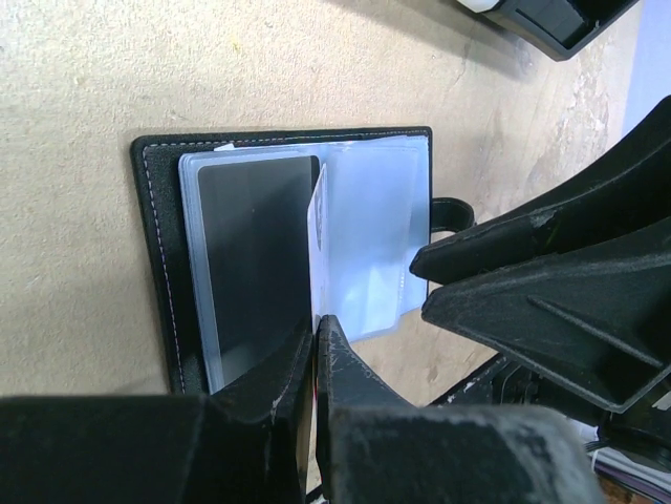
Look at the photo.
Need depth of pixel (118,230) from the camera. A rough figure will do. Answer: Around 0.12 m
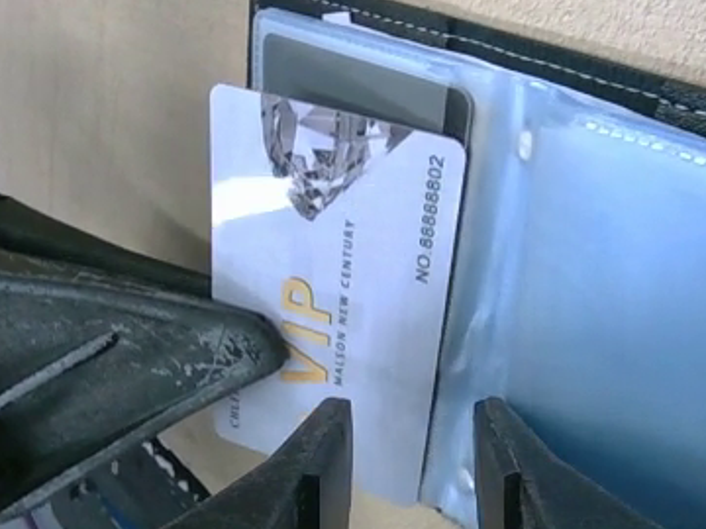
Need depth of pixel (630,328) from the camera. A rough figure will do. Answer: Around 0.11 m
